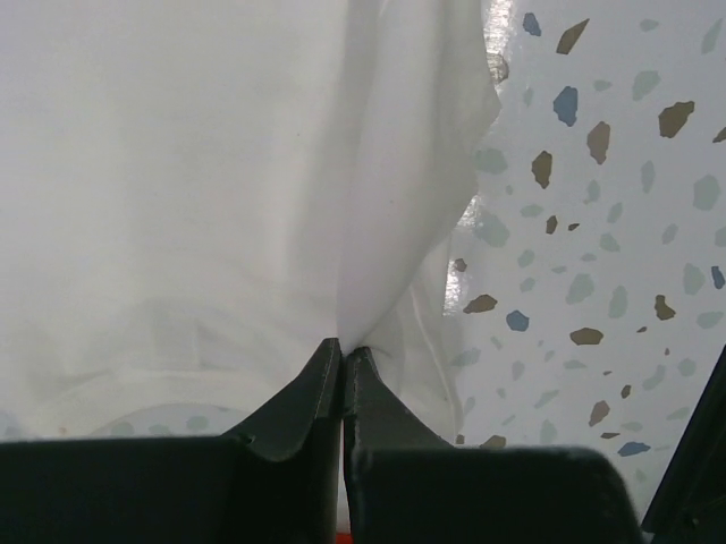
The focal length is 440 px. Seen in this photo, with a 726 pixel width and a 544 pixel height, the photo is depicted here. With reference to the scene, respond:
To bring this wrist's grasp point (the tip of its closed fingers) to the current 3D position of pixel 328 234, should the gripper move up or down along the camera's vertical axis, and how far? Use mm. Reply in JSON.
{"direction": "up", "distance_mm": 47}

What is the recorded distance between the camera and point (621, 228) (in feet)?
0.801

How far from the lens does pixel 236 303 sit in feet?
0.836

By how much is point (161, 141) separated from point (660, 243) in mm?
275

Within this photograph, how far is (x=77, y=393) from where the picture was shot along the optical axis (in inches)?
10.86

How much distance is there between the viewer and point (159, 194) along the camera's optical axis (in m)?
0.230

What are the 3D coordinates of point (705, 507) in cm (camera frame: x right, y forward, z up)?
(23.0, 30.1, -15.9)

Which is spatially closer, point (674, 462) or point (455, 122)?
point (455, 122)

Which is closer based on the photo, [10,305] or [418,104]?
[418,104]

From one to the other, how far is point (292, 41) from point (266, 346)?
6.52 inches

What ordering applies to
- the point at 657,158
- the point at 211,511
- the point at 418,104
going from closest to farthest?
the point at 211,511 < the point at 418,104 < the point at 657,158

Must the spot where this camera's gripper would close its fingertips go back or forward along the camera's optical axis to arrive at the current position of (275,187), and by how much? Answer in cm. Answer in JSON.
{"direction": "forward", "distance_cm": 8.3}

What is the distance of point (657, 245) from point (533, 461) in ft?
0.871

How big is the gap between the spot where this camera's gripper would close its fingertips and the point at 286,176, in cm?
11.6

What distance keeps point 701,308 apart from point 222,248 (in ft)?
0.934

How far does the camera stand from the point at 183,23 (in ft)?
0.660

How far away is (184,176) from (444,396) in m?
0.200

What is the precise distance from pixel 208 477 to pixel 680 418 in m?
0.355

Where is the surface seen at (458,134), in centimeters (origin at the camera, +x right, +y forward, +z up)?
(4.4, 21.8, 7.0)

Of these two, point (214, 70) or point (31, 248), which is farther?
point (31, 248)

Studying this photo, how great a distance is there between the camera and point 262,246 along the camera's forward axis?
24.3 cm

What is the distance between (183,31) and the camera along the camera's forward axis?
0.202 meters

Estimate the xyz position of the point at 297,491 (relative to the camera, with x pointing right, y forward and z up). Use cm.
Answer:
(-0.8, 4.9, -2.4)

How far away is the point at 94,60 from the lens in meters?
0.206

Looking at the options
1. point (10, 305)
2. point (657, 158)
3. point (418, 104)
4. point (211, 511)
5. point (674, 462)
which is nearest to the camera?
point (211, 511)

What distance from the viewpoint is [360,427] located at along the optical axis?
0.077m

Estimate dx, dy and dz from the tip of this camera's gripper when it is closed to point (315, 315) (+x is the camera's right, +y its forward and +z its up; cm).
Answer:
(-2.4, 11.1, 0.1)
